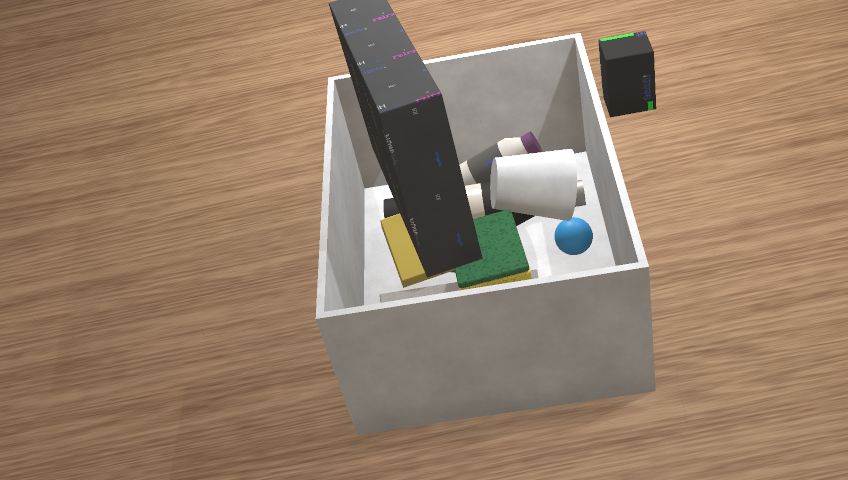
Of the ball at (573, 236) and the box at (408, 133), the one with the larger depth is the ball.
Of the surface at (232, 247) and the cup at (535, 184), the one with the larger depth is the surface at (232, 247).
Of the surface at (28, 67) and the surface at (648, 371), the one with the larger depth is the surface at (28, 67).
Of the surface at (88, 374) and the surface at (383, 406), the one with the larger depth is the surface at (88, 374).
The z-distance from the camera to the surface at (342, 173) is 119.9 centimeters.
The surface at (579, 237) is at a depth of 117.1 centimeters.
